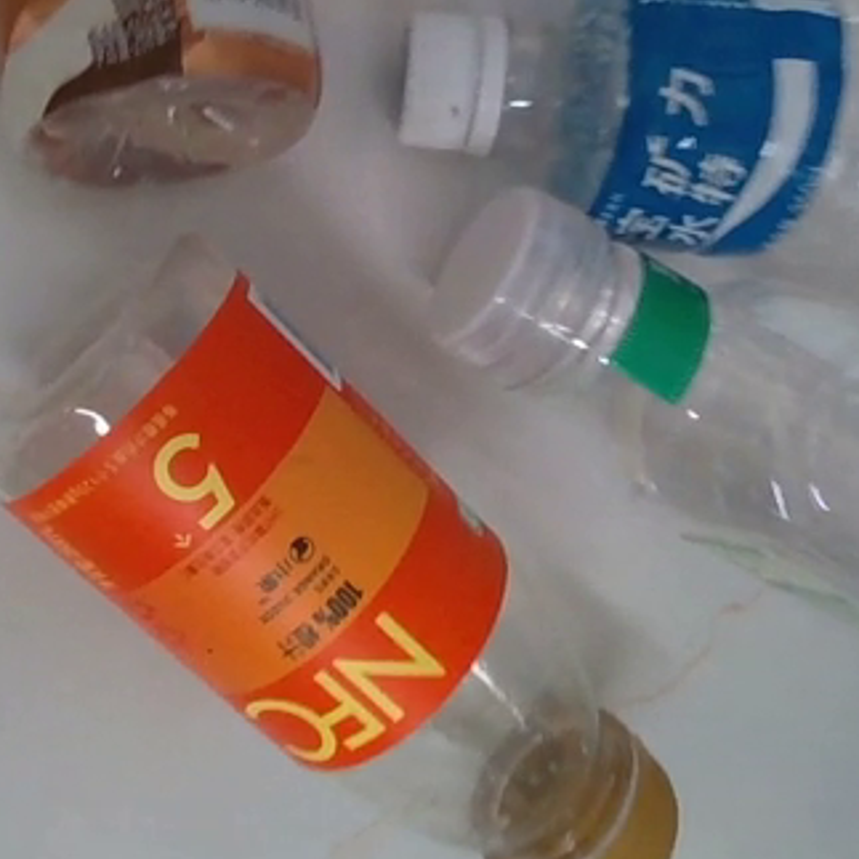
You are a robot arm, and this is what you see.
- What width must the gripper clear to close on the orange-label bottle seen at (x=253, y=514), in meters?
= 0.052
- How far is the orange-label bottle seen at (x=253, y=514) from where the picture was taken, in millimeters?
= 165
